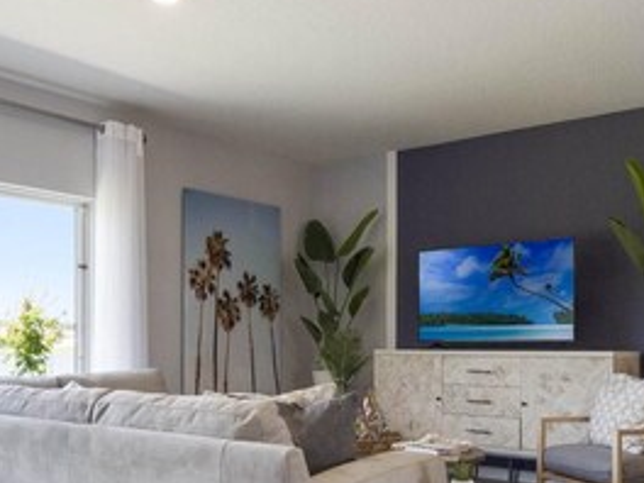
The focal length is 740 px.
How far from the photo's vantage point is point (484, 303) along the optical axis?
5430 mm

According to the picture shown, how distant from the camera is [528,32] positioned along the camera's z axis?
12.8ft

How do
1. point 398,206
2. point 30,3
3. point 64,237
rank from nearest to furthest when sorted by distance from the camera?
1. point 30,3
2. point 64,237
3. point 398,206

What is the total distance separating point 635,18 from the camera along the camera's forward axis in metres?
3.73

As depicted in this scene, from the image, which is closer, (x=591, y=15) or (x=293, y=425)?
(x=293, y=425)

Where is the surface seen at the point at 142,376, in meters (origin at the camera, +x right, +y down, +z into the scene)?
(-1.10, 0.84, 4.39)

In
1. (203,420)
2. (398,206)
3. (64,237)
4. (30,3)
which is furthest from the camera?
(398,206)

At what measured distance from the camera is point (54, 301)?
477cm

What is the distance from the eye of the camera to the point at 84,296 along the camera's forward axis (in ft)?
16.1

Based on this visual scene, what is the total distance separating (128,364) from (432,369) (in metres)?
2.17

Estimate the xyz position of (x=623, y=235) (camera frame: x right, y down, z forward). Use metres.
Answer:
(1.83, 0.00, 4.61)

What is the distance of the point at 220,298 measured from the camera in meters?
5.78

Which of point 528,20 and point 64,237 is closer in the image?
point 528,20

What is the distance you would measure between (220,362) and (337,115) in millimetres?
2064

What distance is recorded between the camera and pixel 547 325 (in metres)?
5.13

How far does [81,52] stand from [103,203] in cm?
107

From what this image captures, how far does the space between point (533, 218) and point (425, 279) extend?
0.90 metres

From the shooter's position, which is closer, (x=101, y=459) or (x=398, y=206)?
(x=101, y=459)

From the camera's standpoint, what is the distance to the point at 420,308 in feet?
18.9

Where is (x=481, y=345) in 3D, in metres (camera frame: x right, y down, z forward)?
(1.18, 0.79, 5.42)

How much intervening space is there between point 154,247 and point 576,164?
3.03 meters

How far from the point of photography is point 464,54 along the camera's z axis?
418cm

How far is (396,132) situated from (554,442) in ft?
8.32
